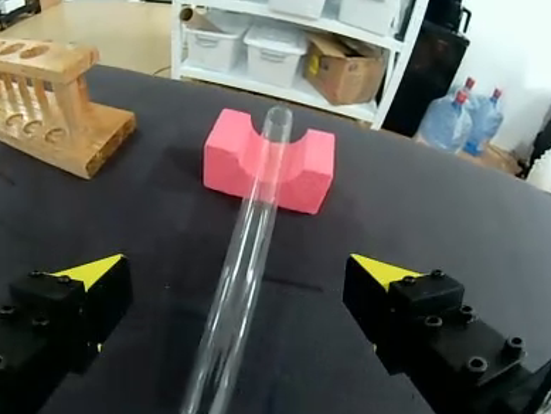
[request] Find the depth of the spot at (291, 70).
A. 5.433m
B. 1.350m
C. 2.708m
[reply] B.
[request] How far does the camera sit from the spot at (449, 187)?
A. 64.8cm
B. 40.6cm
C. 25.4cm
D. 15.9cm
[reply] C.
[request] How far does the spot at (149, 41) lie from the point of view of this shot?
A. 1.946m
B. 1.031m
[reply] A.
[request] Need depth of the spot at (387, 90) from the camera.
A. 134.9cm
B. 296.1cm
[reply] A.
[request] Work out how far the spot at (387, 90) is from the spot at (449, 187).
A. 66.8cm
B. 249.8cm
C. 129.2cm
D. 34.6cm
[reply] C.
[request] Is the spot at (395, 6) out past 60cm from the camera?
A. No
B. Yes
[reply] B.
